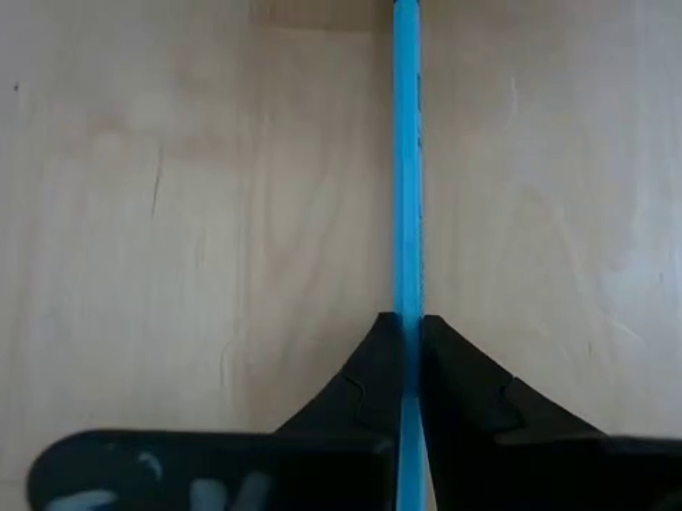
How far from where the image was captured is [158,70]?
11.7 centimetres

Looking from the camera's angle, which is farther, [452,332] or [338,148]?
[338,148]

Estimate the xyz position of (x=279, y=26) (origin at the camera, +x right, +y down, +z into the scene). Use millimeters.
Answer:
(-16, -61, 122)

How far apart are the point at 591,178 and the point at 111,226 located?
0.398ft

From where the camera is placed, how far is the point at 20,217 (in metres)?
0.11

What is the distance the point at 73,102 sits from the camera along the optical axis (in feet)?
0.37

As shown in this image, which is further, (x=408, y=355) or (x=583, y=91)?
(x=583, y=91)

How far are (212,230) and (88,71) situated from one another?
0.05 metres

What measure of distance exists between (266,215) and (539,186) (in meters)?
0.07

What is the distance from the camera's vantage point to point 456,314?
110 millimetres

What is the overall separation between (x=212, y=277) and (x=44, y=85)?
0.06m

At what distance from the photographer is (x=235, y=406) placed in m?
0.10

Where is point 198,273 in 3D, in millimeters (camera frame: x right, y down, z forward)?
(-33, 4, 107)

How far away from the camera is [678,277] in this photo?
0.12m

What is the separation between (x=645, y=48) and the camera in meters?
0.13

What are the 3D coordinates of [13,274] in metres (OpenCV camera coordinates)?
(-0.074, 0.004, 0.104)

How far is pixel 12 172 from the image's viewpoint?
0.11 meters

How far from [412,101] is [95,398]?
0.333 ft

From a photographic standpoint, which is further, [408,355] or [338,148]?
[338,148]

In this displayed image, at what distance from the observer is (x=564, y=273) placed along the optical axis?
0.11 meters

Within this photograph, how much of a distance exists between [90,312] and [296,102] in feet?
0.23
